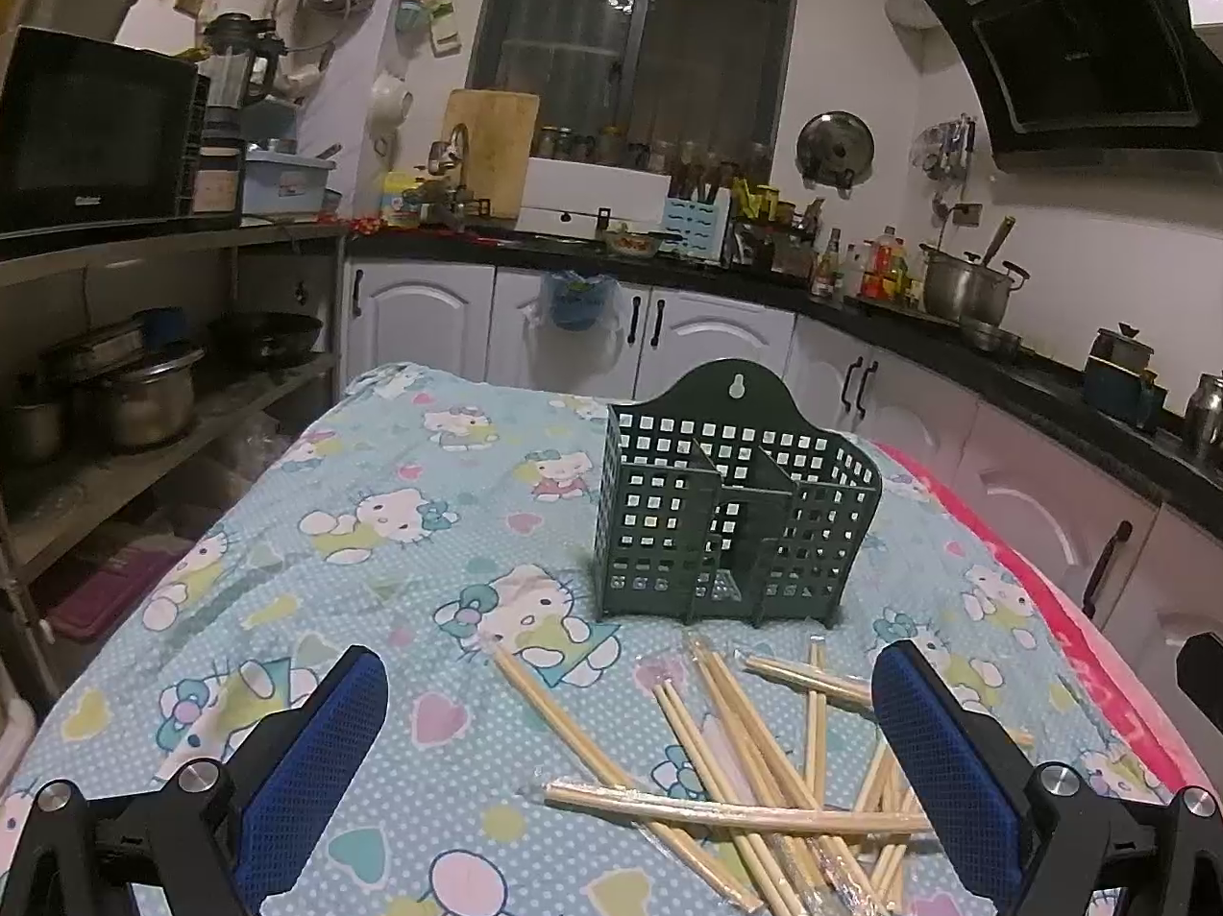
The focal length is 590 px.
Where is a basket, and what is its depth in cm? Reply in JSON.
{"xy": [687, 518], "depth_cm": 35.5}
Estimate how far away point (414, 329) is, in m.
1.483
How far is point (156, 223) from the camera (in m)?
0.610
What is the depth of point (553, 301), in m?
1.430
